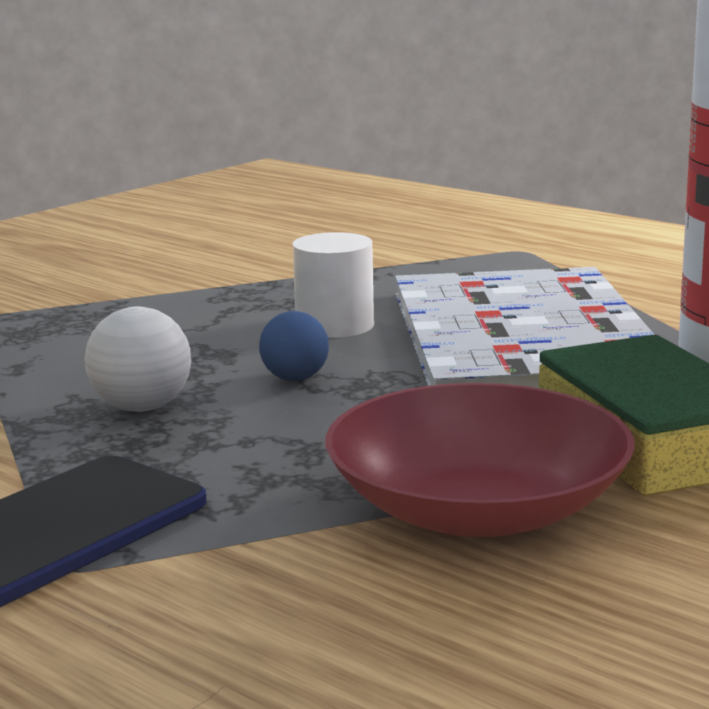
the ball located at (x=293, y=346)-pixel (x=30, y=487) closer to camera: pixel (x=30, y=487)
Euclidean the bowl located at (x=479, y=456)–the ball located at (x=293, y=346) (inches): 6
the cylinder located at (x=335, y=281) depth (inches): 34
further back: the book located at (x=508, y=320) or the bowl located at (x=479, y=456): book
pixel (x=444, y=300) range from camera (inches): 35
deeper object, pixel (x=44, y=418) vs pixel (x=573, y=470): pixel (x=44, y=418)
